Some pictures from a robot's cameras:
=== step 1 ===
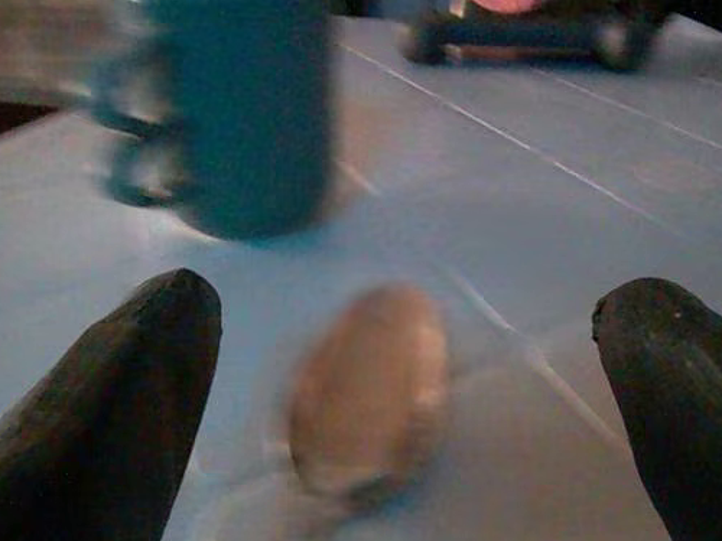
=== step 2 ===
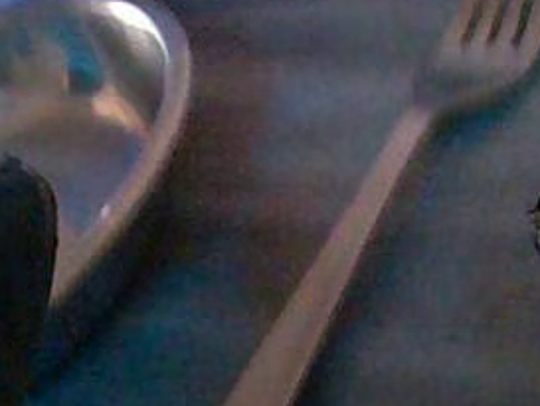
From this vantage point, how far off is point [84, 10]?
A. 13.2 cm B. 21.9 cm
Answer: B
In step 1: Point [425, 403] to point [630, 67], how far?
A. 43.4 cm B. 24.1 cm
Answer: A
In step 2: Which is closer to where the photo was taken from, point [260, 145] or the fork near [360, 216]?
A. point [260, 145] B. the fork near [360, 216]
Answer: B
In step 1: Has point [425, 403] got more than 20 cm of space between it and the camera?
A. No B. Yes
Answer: A
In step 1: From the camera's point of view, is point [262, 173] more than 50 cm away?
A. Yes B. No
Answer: B
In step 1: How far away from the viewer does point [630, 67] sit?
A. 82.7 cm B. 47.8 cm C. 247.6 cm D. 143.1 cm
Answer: B
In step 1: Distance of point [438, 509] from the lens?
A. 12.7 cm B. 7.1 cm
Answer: A
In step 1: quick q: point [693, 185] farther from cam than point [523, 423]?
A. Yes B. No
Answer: A
